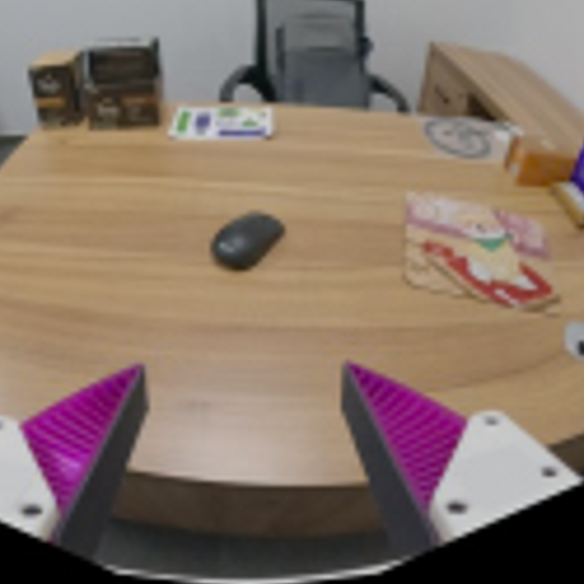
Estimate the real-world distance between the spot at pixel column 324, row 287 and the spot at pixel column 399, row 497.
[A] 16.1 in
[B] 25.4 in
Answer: [A] 16.1 in
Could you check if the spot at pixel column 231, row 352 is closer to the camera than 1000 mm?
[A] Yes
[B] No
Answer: [A] Yes
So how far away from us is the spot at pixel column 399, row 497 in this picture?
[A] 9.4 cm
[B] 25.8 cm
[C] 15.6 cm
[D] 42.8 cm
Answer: [A] 9.4 cm
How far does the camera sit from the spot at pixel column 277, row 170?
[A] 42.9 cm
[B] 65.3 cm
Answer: [B] 65.3 cm
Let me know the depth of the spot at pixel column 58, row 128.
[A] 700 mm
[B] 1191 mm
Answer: [A] 700 mm
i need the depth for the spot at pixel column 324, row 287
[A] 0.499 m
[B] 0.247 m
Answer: [A] 0.499 m
